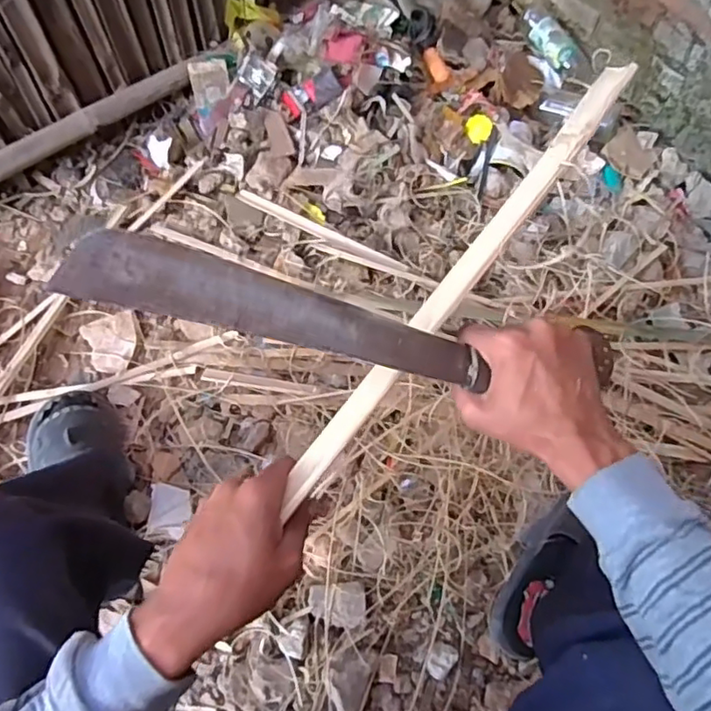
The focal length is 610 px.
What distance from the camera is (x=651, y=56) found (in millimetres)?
1183

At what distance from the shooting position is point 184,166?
1229 millimetres

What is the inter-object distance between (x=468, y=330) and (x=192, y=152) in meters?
0.974

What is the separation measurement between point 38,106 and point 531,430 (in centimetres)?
112.6

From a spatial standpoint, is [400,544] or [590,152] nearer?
[400,544]

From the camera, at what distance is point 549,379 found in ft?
1.363

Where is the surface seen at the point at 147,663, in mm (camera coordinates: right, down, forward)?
(-118, 175, 346)

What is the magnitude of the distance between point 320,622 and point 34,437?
52.1 cm

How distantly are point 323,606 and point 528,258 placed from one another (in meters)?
0.692

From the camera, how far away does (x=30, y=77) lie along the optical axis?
3.568 ft

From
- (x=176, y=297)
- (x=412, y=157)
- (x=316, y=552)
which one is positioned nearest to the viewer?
(x=176, y=297)

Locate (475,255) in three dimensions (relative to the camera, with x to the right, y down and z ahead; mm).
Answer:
(89, -75, 454)

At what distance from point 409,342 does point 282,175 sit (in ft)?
2.854

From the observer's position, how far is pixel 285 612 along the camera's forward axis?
904mm

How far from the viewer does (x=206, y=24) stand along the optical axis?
1.247 metres

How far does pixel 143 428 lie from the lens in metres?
1.002

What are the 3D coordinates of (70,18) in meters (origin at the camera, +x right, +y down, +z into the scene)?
(-0.499, -0.590, 1.067)

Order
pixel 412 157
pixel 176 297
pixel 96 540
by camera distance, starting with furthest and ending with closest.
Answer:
1. pixel 412 157
2. pixel 96 540
3. pixel 176 297

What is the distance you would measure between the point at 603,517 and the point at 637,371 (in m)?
0.738

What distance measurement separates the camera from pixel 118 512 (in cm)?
91.8

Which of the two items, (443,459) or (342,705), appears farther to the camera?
(443,459)

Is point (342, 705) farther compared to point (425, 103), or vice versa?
point (425, 103)

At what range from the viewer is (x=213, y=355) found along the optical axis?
105.3cm
